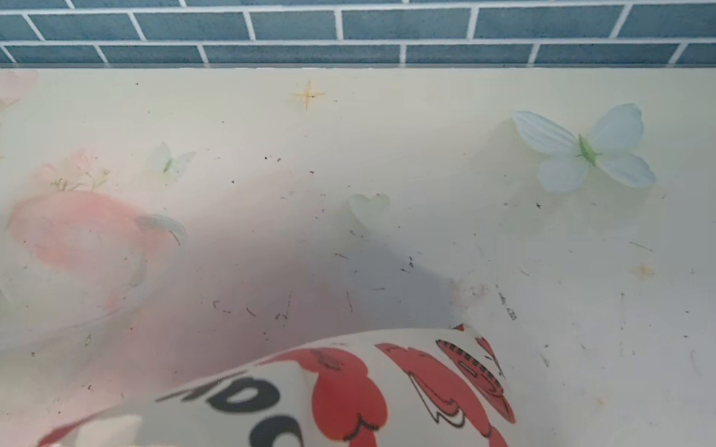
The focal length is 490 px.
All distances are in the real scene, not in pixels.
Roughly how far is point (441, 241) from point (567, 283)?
94 millimetres

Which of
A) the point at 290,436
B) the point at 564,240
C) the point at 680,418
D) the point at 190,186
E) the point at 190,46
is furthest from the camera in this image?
the point at 190,46

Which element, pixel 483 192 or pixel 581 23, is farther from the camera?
pixel 581 23

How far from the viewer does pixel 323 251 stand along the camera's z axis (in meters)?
0.40

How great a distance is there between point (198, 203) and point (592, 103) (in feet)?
1.17

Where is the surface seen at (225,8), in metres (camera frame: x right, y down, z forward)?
(-0.130, -0.193, 0.469)

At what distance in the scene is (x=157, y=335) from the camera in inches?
14.58

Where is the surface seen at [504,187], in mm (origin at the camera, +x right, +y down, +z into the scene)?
(118, -26, 429)

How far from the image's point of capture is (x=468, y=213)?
0.42 m

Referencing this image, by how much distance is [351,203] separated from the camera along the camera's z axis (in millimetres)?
424

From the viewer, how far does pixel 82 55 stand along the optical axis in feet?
1.72

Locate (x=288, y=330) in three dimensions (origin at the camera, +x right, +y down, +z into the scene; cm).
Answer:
(-5.4, 7.7, 37.3)

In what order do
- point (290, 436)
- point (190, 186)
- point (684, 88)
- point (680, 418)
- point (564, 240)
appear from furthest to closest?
1. point (684, 88)
2. point (190, 186)
3. point (564, 240)
4. point (680, 418)
5. point (290, 436)

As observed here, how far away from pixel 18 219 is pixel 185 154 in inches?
6.44

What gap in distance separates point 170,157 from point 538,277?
0.33m

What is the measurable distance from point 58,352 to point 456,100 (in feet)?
1.30

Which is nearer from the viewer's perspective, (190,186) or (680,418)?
(680,418)

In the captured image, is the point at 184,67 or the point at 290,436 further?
the point at 184,67

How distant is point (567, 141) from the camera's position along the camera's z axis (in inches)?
17.59

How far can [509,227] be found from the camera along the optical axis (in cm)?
41.2

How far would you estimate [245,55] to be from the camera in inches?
20.33

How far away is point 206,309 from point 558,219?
0.29 m

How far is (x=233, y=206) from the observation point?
42.3 centimetres
